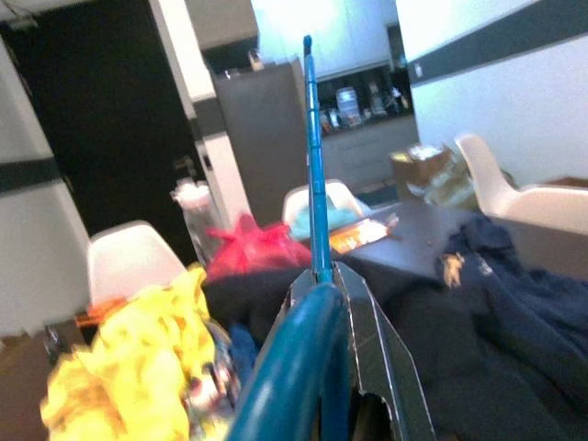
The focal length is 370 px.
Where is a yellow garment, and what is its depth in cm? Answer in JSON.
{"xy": [117, 390], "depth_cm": 32.9}
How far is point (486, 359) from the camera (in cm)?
32.7
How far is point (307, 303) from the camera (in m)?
0.06
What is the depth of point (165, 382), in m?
0.33
